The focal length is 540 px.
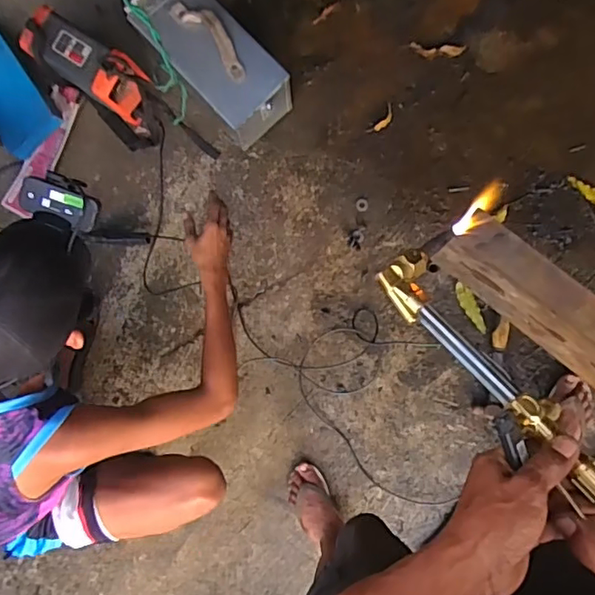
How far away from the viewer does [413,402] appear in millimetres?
1218

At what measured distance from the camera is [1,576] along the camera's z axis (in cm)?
142.2

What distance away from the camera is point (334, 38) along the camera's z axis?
1249mm

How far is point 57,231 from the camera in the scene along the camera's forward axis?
0.712 m

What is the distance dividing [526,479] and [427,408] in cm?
84.9

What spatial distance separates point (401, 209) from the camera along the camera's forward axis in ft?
4.040

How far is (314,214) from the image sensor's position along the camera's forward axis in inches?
49.40

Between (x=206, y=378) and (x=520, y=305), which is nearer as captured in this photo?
(x=520, y=305)

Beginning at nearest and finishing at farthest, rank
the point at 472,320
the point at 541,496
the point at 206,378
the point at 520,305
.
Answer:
the point at 541,496 < the point at 520,305 < the point at 206,378 < the point at 472,320

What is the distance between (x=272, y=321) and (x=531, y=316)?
74.4 cm

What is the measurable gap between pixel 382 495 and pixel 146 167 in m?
0.930

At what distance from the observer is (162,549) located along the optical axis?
1.333m

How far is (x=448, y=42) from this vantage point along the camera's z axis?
1.226 m

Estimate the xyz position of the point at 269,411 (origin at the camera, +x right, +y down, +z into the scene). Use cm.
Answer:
(-6.8, 27.2, 127.3)

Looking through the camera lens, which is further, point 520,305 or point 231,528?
point 231,528

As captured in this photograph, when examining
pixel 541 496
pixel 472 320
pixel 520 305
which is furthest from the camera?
pixel 472 320

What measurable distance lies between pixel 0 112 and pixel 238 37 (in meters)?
0.568

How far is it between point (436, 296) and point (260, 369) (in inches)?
17.17

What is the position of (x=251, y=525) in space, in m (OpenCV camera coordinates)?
(-0.111, 0.556, 1.292)

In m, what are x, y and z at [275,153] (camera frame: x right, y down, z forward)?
(-0.050, -0.326, 1.259)

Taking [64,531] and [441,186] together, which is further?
[441,186]

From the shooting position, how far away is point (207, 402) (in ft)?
3.193

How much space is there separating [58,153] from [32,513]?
2.590 feet
